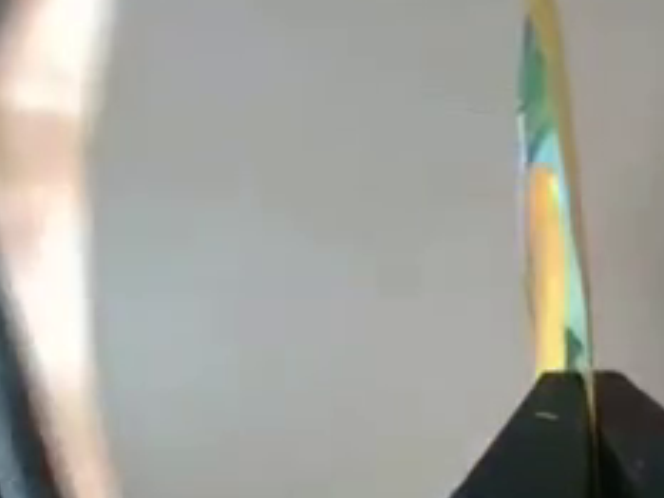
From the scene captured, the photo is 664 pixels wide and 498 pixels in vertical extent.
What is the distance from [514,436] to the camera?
0.08m

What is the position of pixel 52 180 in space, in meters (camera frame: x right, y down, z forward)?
(-0.114, -0.029, 0.422)

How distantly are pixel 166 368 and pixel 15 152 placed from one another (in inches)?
7.07

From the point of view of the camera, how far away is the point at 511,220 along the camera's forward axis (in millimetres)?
205

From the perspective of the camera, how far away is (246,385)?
0.29m

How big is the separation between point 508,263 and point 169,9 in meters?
0.19

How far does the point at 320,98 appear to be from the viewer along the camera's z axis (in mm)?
269

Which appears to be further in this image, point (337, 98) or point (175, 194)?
point (175, 194)

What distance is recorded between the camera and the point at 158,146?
1.133 ft

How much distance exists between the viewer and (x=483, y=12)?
0.22 meters

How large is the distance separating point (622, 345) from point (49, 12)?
0.34m

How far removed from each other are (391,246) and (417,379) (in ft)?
0.12

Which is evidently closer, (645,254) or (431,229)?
(645,254)

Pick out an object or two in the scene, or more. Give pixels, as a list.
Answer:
- yellow-green sachet [548,180]

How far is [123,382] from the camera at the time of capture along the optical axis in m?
0.35

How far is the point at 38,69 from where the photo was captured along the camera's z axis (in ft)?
1.46

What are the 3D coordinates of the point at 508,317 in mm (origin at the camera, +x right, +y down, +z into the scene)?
(39, 15, 203)

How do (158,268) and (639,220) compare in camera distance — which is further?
(158,268)
